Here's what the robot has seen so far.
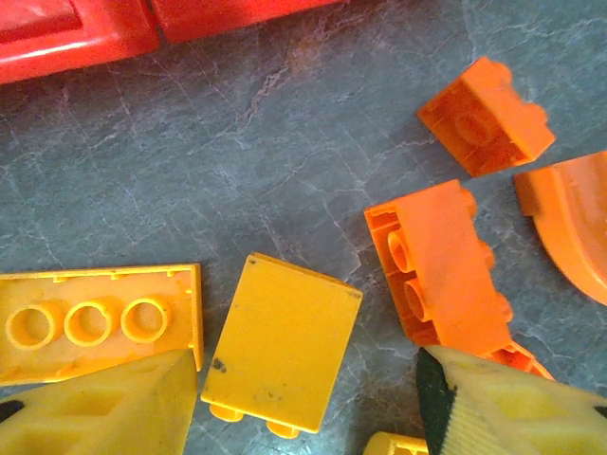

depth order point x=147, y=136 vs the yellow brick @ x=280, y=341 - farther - Point x=147, y=136.
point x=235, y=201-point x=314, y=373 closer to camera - Point x=314, y=373.
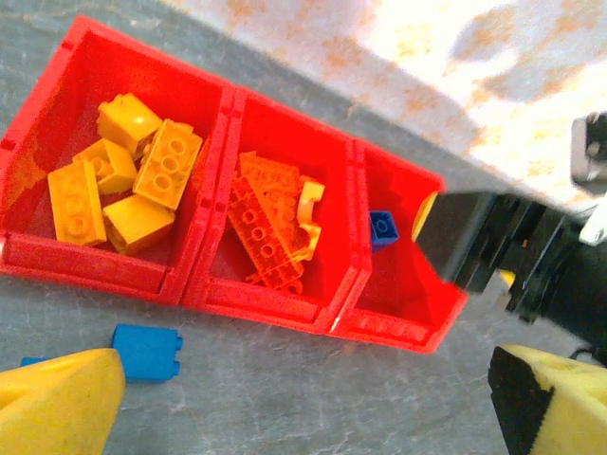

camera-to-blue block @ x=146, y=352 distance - 23.5 cm.
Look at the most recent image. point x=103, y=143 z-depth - 28.1 cm.
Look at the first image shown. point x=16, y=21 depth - 8.6 cm.
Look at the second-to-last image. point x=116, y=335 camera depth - 11.3 cm.
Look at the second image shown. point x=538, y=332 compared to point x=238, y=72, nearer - Point x=238, y=72.
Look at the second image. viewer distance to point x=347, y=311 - 30.2 cm.
